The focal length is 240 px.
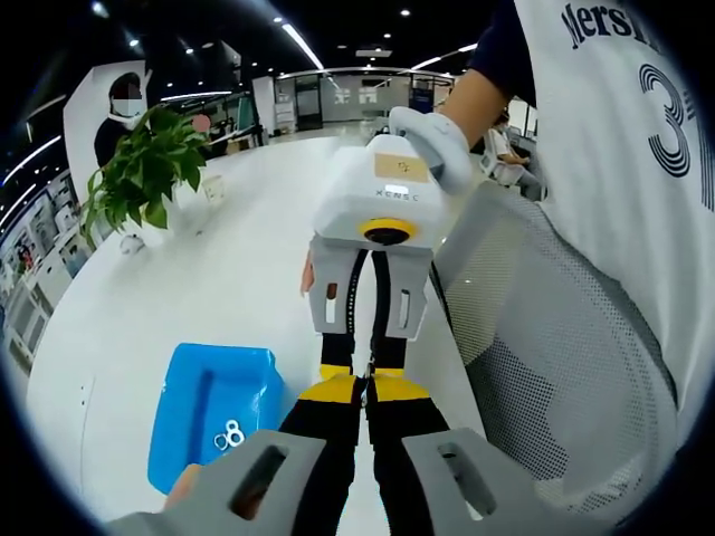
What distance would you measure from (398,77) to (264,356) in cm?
636.8

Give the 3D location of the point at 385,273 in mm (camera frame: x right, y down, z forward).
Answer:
(17, 2, 159)

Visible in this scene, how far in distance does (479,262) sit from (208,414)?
37.9 cm

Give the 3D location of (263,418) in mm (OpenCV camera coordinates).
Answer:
(-83, 125, 157)

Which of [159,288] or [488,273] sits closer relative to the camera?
[488,273]

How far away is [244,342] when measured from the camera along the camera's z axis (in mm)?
258

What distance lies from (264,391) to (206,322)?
0.18 metres

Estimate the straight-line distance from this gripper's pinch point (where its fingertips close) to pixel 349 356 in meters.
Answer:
0.04

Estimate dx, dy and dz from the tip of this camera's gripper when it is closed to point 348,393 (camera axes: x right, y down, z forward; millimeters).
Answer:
(-9, -5, -24)

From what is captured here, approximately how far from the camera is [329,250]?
0.15 meters

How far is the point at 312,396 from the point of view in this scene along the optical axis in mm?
83

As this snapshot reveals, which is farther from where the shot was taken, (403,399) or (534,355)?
(534,355)

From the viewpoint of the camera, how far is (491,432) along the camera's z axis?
191 millimetres

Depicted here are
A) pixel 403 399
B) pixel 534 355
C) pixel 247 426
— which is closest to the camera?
pixel 403 399

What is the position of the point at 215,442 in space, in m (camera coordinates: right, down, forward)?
(-0.147, 0.174, 0.154)

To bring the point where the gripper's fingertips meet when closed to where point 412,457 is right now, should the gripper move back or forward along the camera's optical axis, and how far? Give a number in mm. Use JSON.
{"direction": "back", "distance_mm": 70}

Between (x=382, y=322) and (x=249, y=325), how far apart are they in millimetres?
206

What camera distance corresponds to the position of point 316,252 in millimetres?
155

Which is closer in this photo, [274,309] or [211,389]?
[211,389]

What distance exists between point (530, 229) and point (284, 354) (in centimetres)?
31.7

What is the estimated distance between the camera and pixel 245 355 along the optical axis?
0.19 meters

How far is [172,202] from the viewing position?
40.0cm

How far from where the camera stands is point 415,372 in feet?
0.75

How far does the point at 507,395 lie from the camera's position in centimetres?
20.6

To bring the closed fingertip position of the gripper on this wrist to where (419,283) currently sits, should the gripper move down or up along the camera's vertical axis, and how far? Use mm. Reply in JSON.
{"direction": "up", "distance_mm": 49}

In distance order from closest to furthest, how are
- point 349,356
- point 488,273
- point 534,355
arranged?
point 349,356 < point 534,355 < point 488,273

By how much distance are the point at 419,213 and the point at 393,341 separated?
91 mm
